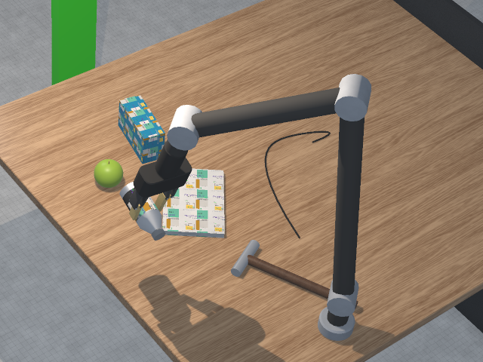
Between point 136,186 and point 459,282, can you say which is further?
point 459,282

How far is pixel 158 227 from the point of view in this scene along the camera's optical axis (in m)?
2.83

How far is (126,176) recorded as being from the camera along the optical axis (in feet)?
10.77

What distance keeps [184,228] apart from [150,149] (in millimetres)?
266

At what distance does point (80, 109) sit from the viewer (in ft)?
11.30

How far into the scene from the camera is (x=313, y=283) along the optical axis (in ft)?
10.01

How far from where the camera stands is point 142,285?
3.03 metres

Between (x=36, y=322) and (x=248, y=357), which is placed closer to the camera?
(x=248, y=357)

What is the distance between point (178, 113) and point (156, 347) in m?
1.62

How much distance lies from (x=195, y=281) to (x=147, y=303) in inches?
5.33

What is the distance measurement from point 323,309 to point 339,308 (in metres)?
0.10

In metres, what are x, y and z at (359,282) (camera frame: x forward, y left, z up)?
(3.104, -0.290, -0.249)

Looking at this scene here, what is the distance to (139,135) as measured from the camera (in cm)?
328.0

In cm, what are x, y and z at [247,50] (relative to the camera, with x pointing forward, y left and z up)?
(369.8, -1.9, 38.1)

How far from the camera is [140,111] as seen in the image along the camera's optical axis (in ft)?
10.91

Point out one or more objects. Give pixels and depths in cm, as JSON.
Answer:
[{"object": "bottle", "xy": [146, 215], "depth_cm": 282.1}, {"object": "hammer", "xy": [275, 271], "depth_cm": 307.1}]

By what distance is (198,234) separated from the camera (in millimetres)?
3153

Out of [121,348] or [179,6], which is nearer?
[121,348]
